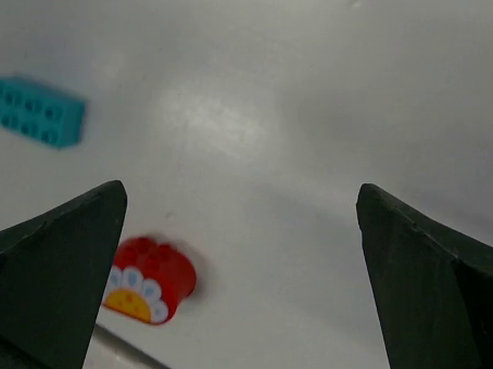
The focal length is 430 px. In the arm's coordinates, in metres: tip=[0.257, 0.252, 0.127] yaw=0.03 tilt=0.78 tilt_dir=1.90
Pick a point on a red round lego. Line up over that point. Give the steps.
Red round lego: at (151, 277)
Spot straight below the gripper: (300, 145)
Offset right in the picture ≈ -0.087 m
Offset up in the picture ≈ -0.082 m
Picture right, in the arm's axes = (cos(yaw), sin(yaw)) = (cos(0.03), sin(0.03)) = (1.000, 0.030)
Picture up, in the arm's axes = (-sin(yaw), cos(yaw)) = (-0.030, 1.000)
Move = offset right · picture right + offset up · picture up = -0.087 · (1.000, 0.030) + (-0.082) · (-0.030, 1.000) = (-0.085, -0.085) m
New position = tip + move = (0.257, 0.252) + (-0.085, -0.085) = (0.172, 0.167) m
Length of the move = √((-0.085)² + (-0.085)²) = 0.120 m
Lined up before moving (within 0.02 m)? 0.120 ≥ 0.02, so no
